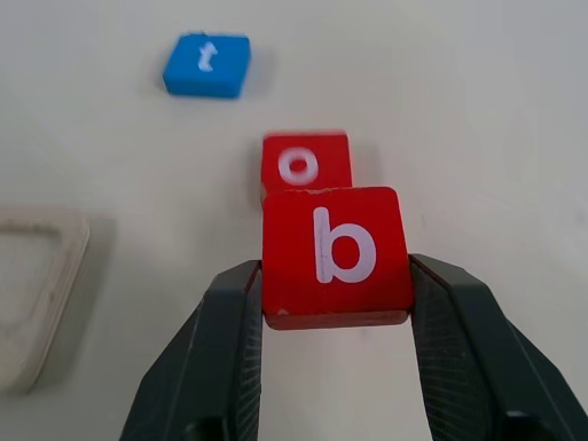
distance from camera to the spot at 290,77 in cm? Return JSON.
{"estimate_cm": 20.4}
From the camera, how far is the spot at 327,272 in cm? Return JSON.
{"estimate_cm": 9.8}
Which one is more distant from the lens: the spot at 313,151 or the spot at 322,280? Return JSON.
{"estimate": "spot at 313,151"}
